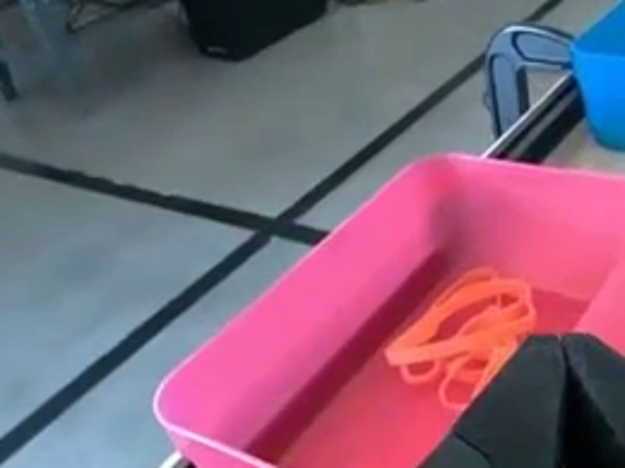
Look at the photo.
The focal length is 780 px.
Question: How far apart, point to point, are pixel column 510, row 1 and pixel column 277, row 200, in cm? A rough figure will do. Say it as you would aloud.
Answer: One hundred sixty-four centimetres

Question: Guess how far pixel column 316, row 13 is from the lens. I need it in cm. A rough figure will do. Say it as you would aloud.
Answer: Three hundred sixty-nine centimetres

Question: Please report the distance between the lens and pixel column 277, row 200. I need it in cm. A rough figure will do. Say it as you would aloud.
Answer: Two hundred thirty-five centimetres

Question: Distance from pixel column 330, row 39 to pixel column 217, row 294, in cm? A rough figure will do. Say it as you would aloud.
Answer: One hundred seventy-seven centimetres

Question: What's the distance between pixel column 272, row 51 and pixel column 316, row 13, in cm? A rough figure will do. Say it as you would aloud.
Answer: Thirty-seven centimetres

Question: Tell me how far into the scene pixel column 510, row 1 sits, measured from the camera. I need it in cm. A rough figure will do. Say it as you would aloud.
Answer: Three hundred thirty-one centimetres

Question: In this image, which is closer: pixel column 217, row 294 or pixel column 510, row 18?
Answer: Pixel column 217, row 294

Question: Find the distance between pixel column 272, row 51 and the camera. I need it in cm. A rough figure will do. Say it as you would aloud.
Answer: Three hundred forty-seven centimetres

